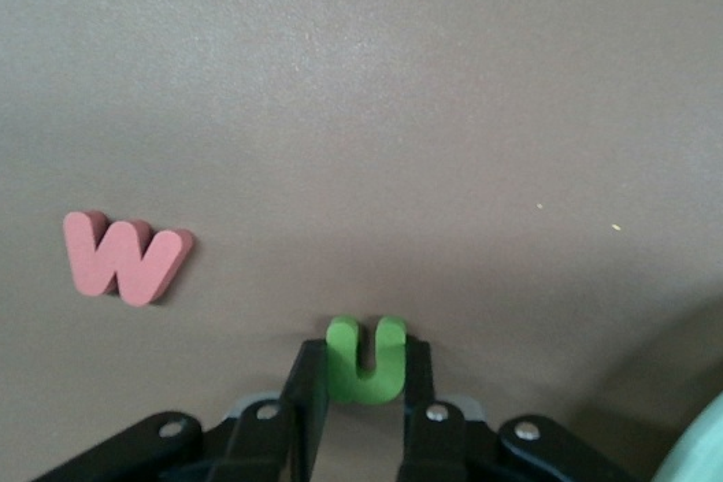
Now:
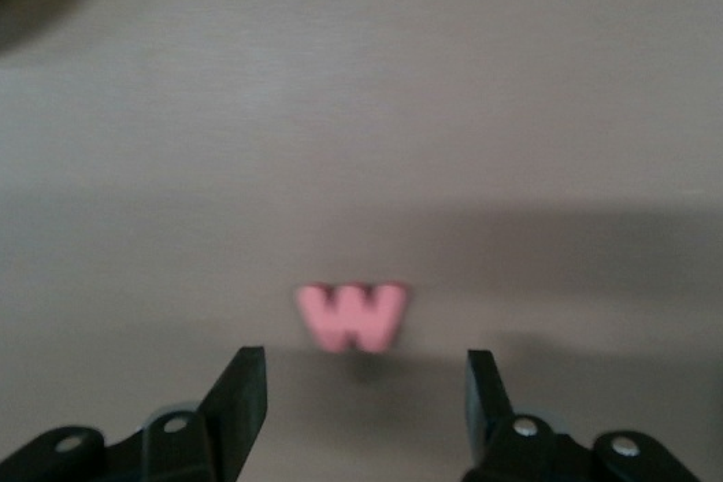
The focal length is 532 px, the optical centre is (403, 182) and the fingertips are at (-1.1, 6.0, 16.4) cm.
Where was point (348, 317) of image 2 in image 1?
[120, 259]
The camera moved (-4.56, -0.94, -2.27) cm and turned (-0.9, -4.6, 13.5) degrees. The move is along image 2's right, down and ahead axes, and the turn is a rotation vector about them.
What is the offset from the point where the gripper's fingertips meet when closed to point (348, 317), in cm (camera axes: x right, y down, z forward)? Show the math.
Same point in image 1: (120, 259)
Lens distortion: small
With the camera's turn undone = (120, 259) rotated by (0.9, 4.6, -13.5) degrees = (196, 304)
Disparity in x = 196 - 348 = -152 px
Pixels from centre = 196 - 403 = -207 px
Depth = (focal length * move right - pixels from centre * move ahead) / disparity = (532 * (-4.56) - (-207) * (-2.27)) / (-152) = (-2425.92 - 469.89) / (-152) = -2895.81 / (-152) = 19.1 cm
Right of the camera = (x - centre x) * depth / focal length = (348 - 403) * 19.1 / 532 = -2.0 cm
Down from the camera = (y - centre y) * depth / focal length = (317 - 182) * 19.1 / 532 = 4.8 cm
From the fingertips = (right, down, depth) - fingertips = (-2.0, 4.8, 19.1) - (-1.1, 6.0, 16.4) = (-0.9, -1.2, 2.7) cm
Would the fingertips close on that exact spot? no
